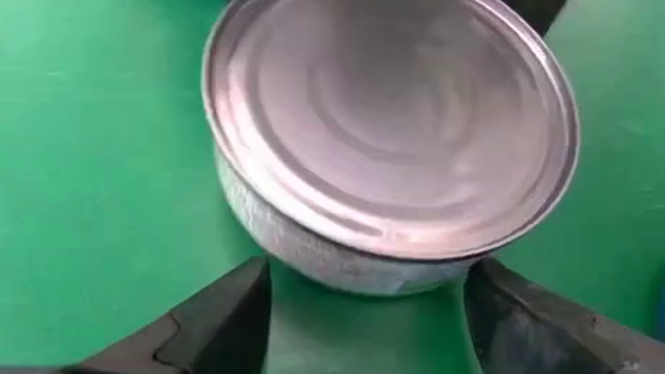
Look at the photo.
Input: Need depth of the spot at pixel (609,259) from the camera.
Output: about 0.125 m
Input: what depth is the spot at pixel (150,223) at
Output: about 0.116 m
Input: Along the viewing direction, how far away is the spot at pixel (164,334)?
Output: about 0.066 m
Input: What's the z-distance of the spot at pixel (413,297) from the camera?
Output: about 0.114 m
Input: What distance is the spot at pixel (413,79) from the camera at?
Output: about 0.101 m
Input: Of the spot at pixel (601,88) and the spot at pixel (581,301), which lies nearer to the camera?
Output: the spot at pixel (581,301)
